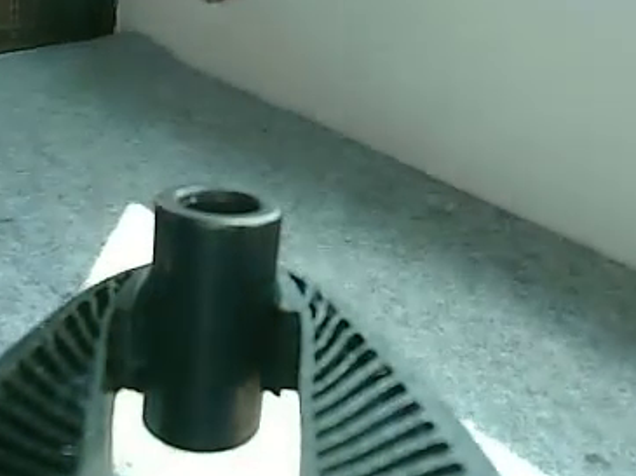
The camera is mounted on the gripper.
the black sleeve longest visible dimension: 3.8 cm
estimated width of the black sleeve: 2.1 cm
distance camera to the black sleeve: 10.9 cm
